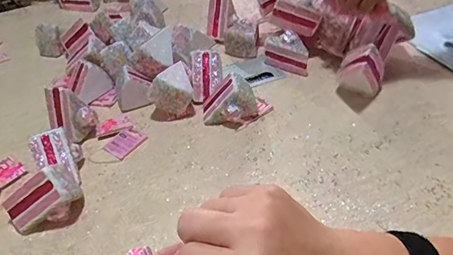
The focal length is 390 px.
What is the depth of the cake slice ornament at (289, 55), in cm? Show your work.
Endpoints: (286, 28), (286, 71)
Physical size ≈ 7.7 cm
Size in the image = 71 − 28 = 43 px
Depth = focal length × physical size ÷ size in the image = 390 × 7.7 ÷ 43 = 69.8 cm
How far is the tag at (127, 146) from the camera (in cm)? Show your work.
Endpoints: (110, 154), (137, 131)
Physical size ≈ 5.7 cm
Size in the image = √((137 − 110)² + (154 − 131)²) = 35 px
Depth = focal length × physical size ÷ size in the image = 390 × 5.7 ÷ 35 = 63.5 cm
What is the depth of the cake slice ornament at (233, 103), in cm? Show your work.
Endpoints: (247, 82), (205, 125)
Physical size ≈ 9.7 cm
Size in the image = √((247 − 205)² + (125 − 82)²) = 60 px
Depth = focal length × physical size ÷ size in the image = 390 × 9.7 ÷ 60 = 63.0 cm
